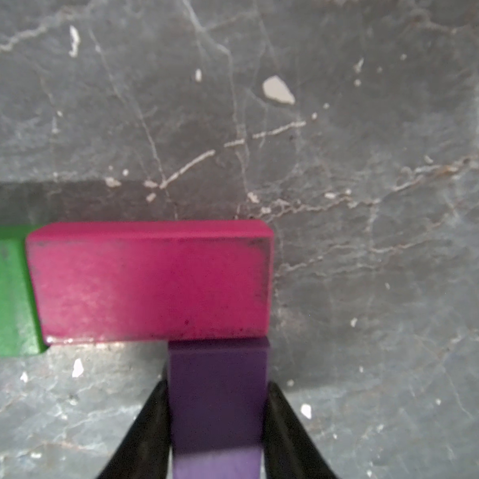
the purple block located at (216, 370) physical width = 2.9 cm.
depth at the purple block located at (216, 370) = 7.6 cm.
